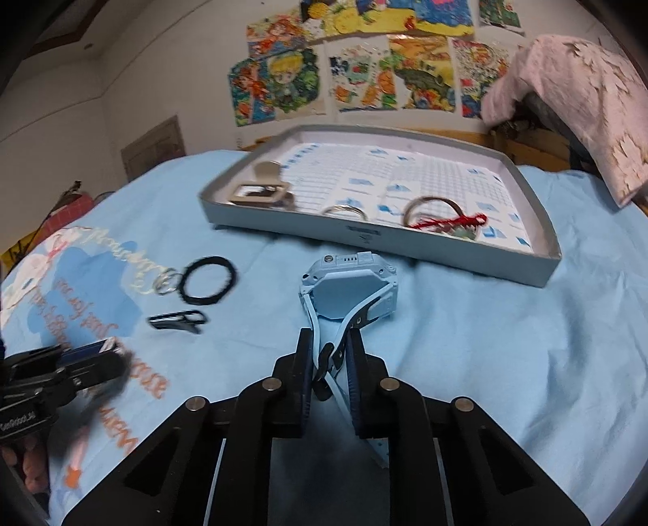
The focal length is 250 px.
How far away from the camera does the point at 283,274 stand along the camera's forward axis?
0.627 feet

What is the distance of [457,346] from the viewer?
116 millimetres

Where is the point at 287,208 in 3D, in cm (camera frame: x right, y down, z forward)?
(-3.6, -6.1, 22.8)

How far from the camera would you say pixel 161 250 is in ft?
0.794

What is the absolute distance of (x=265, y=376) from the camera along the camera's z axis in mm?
118

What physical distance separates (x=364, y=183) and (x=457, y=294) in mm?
173

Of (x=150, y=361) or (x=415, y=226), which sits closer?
(x=150, y=361)

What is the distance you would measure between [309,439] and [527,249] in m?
0.237

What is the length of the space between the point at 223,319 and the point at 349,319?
8.7 cm

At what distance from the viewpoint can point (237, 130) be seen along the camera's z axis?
1.128 meters

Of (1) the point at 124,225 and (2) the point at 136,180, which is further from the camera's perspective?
(2) the point at 136,180

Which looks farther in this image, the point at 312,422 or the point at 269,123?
the point at 269,123

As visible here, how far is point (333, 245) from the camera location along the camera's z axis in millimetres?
211

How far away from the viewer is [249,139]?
3.769 ft

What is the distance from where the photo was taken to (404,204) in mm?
238

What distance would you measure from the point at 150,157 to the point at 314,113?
138.0cm

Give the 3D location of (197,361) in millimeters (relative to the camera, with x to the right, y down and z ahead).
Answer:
(-75, 52, 125)

